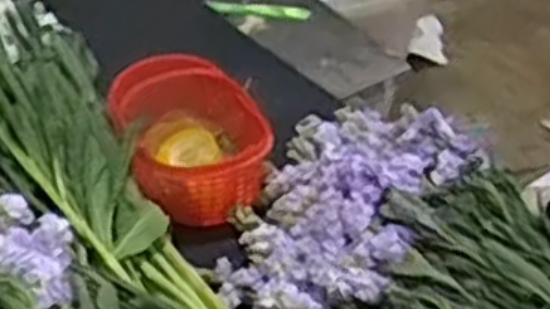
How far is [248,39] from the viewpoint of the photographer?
1280 mm

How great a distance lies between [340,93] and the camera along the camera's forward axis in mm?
1209

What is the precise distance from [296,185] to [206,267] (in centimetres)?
13.3

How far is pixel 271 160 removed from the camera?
1.039 metres

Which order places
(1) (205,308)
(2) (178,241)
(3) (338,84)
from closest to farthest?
(1) (205,308)
(2) (178,241)
(3) (338,84)

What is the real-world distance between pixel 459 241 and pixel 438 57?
1751 millimetres

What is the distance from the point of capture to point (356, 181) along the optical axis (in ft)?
2.969

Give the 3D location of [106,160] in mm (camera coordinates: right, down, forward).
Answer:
(-158, 6, 918)

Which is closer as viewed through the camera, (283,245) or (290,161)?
(283,245)

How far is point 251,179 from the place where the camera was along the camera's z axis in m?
1.020

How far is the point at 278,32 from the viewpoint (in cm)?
126.2

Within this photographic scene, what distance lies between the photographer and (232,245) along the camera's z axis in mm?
944

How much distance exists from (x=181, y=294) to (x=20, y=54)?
1.093ft

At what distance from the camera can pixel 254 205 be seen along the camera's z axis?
1013 mm

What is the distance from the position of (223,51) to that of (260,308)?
526 millimetres

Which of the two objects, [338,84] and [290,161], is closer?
[290,161]

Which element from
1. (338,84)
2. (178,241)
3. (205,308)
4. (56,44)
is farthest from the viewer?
(338,84)

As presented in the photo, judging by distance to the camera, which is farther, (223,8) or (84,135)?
(223,8)

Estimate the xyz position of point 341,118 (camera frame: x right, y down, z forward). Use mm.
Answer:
(76, -41, 1113)

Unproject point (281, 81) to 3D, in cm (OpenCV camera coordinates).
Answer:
(0.9, -9.5, 126.8)

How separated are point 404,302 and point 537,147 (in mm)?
1770

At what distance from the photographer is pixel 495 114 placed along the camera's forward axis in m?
2.596

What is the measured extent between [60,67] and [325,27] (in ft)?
1.283
